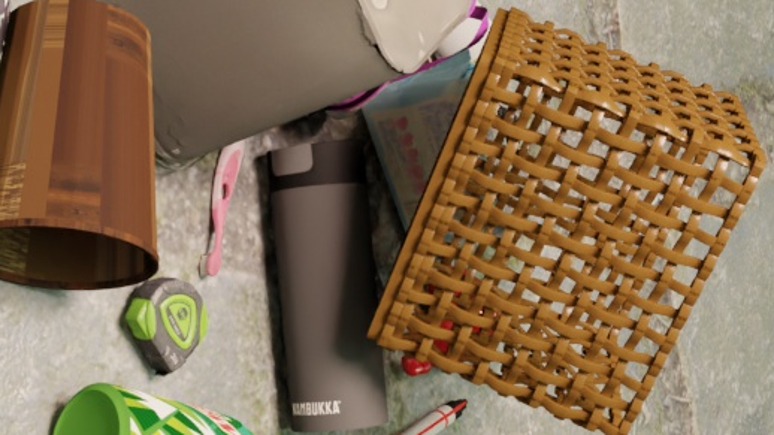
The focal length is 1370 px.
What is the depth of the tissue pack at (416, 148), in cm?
127.2
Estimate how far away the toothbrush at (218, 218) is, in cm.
111.3
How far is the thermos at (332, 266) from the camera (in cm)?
115.2
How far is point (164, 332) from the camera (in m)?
1.02
